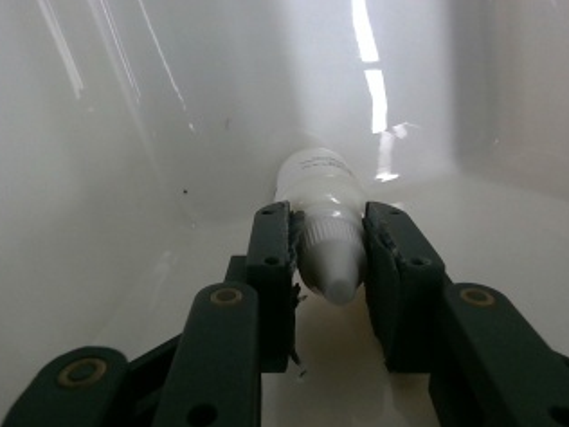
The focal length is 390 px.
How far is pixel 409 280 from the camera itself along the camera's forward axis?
2.96 inches

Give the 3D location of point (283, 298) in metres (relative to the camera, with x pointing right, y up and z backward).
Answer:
(0.000, -0.017, -0.079)

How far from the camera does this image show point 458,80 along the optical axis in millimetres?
166

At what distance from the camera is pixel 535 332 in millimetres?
61

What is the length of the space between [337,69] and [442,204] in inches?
2.84

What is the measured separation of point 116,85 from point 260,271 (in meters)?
0.123

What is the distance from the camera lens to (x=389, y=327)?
0.080m

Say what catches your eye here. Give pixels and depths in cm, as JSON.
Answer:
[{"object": "small white bottle", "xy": [325, 191], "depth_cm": 12.1}]

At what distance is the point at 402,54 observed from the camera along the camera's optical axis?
16.2 centimetres

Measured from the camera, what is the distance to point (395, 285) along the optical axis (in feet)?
0.255

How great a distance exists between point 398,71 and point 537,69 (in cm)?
5.3

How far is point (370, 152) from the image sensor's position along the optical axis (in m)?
0.175

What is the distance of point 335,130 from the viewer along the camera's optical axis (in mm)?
172

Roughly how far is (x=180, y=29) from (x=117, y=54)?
0.091 feet

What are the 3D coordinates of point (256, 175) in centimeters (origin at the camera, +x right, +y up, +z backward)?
(-1.2, 1.7, -17.7)

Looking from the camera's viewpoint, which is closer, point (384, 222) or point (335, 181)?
point (384, 222)

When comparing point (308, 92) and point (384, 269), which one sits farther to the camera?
point (308, 92)
